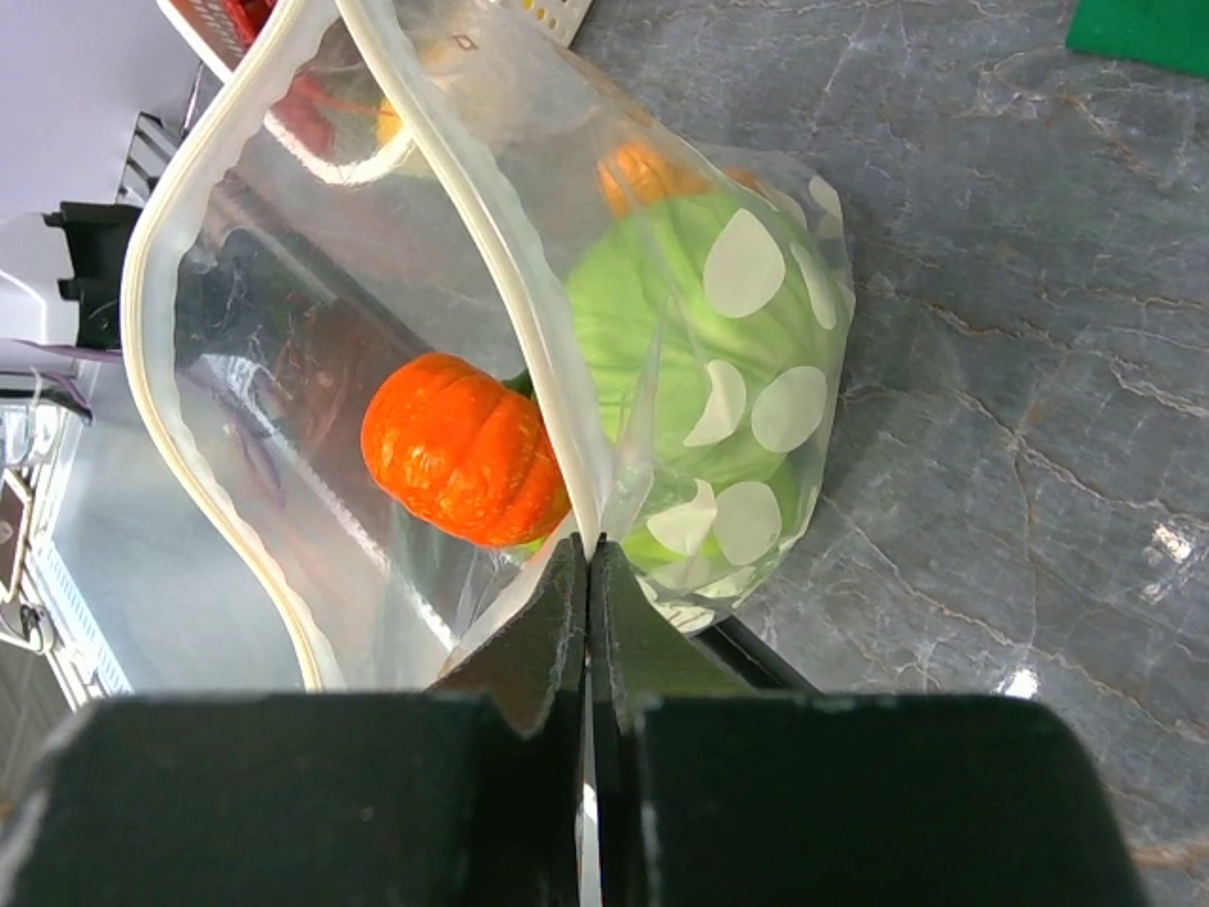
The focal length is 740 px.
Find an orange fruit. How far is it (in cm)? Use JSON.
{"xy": [463, 448], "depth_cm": 23.3}
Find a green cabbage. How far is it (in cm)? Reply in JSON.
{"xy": [690, 367], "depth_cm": 19.7}
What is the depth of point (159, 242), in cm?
18.4
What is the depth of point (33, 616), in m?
0.858
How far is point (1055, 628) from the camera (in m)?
0.282
